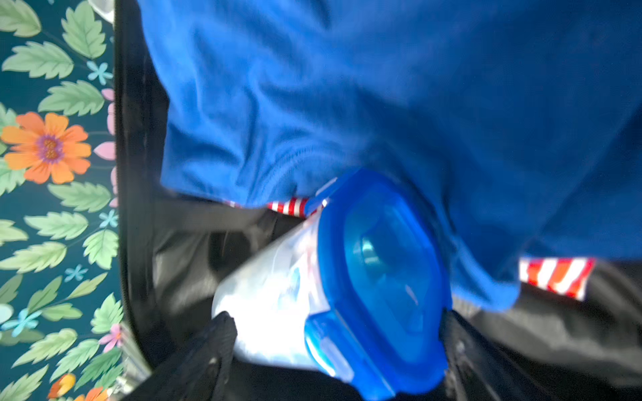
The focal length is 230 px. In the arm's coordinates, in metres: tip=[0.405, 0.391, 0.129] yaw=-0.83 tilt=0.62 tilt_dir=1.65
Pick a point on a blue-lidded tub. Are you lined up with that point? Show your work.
Blue-lidded tub: at (335, 304)
Spot straight below the gripper: (330, 322)
Gap right in the picture ≈ 0.008 m
Gap up in the picture ≈ 0.015 m
Picture right, in the arm's axes = (cos(yaw), sin(yaw)) = (cos(-0.83), sin(-0.83)) = (0.675, -0.738)
Picture up, in the arm's axes = (-sin(yaw), cos(yaw)) = (0.738, 0.675)
Move = gap right · picture right + gap up · picture up = 0.008 · (0.675, -0.738) + 0.015 · (0.738, 0.675) = (0.016, 0.004) m
Target = tip + move = (0.405, 0.391) + (0.016, 0.004) = (0.421, 0.395) m
Length of the move = √(0.016² + 0.004²) = 0.016 m
Lined up (within 0.02 m)? 0.016 < 0.02, so yes
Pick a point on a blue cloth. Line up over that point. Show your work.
Blue cloth: at (482, 99)
Spot straight below the gripper: (330, 322)
Gap right in the picture ≈ 0.052 m
Gap up in the picture ≈ 0.088 m
Picture right, in the arm's axes = (cos(yaw), sin(yaw)) = (cos(-0.83), sin(-0.83)) = (0.675, -0.738)
Picture up, in the arm's axes = (-sin(yaw), cos(yaw)) = (0.738, 0.675)
Move = gap right · picture right + gap up · picture up = 0.052 · (0.675, -0.738) + 0.088 · (0.738, 0.675) = (0.100, 0.021) m
Target = tip + move = (0.405, 0.391) + (0.100, 0.021) = (0.505, 0.412) m
Length of the move = √(0.100² + 0.021²) = 0.102 m
Lined up to begin with (within 0.02 m)? 0.102 ≥ 0.02, so no
